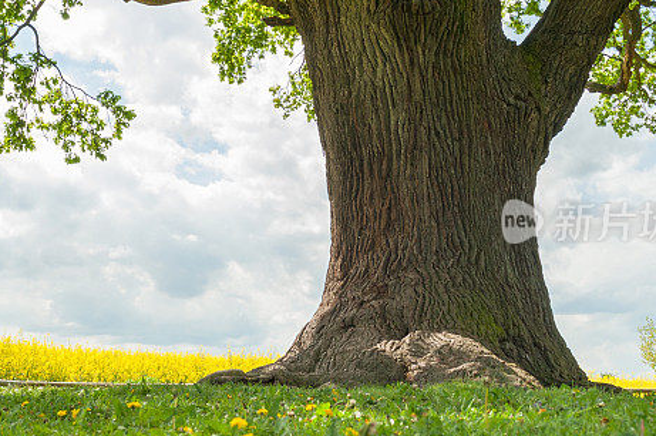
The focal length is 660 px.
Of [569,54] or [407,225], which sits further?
[569,54]

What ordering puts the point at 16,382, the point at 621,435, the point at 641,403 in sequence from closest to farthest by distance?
1. the point at 621,435
2. the point at 641,403
3. the point at 16,382

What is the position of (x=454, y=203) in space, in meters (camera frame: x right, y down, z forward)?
(1.51, -0.18, 8.29)

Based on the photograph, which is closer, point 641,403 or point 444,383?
point 641,403

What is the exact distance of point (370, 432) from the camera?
113 inches

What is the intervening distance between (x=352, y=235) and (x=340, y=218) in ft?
1.12

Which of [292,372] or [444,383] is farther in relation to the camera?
[292,372]

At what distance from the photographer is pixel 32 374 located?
16967mm

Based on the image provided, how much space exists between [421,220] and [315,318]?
1.78m

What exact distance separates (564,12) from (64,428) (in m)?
8.69

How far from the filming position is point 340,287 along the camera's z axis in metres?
8.33

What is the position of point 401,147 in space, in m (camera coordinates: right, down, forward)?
(0.91, -0.89, 8.51)

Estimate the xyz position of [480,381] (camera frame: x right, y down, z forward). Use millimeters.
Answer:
(1430, 1558, 6518)

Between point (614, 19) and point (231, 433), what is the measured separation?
360 inches

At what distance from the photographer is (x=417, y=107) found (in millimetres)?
8561

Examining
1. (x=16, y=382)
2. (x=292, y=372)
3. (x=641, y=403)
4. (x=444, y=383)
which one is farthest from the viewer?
(x=16, y=382)

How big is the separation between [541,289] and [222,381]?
412 cm

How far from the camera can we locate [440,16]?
8603 millimetres

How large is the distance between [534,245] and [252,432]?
6.51m

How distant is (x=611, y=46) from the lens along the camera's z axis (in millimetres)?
15668

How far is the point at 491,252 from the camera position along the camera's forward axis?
8232 mm

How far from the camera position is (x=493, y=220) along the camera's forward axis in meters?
8.48

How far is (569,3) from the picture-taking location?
973 cm
